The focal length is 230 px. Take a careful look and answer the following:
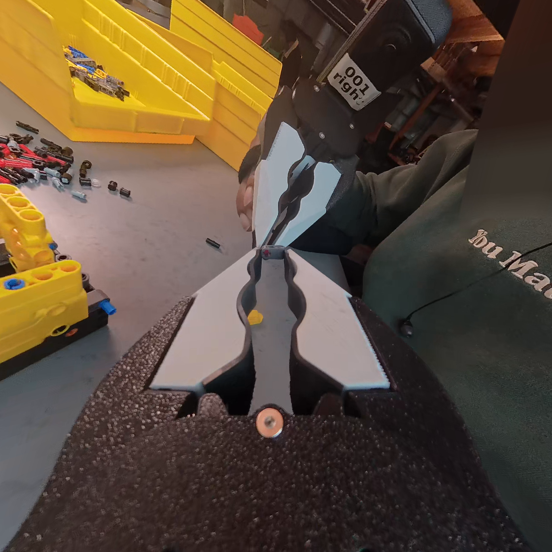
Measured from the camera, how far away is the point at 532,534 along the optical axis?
0.459 feet

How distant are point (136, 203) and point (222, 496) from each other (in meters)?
0.269

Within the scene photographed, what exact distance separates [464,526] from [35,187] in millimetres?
306

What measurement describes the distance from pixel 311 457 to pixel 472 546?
0.089 feet

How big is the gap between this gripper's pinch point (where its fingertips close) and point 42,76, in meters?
0.294

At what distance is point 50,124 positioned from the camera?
25.5 centimetres

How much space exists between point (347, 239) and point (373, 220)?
5.3 cm

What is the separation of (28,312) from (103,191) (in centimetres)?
18.7

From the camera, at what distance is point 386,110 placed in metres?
1.431

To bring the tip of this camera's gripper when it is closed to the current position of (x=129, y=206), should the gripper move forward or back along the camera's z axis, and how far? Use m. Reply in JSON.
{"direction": "forward", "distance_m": 0.082}

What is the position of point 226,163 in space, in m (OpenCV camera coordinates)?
(-0.090, -0.206, 0.424)

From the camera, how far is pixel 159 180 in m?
0.289

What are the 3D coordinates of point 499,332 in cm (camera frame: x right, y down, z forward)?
(17.3, 4.3, 17.8)

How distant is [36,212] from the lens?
0.094 meters

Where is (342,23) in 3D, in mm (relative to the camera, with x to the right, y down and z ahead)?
(1190, -4490, 4122)

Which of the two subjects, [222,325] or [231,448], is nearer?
[231,448]

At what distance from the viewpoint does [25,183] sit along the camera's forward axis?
19.3 centimetres

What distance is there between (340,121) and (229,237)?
0.165 m

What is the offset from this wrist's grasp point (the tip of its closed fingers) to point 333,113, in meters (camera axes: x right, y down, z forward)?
(0.050, -0.125, 0.046)

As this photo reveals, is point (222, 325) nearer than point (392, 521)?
No

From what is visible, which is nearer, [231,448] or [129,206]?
[231,448]

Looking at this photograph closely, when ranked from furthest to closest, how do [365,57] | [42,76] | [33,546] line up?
[42,76], [365,57], [33,546]

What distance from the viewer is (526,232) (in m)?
0.186

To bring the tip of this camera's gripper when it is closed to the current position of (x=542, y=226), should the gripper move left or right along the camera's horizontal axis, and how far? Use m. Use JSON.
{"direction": "right", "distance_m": 0.207}

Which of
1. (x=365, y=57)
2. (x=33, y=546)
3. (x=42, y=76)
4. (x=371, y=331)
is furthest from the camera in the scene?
(x=42, y=76)

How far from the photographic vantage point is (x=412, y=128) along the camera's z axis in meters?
4.962

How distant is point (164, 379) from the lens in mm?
65
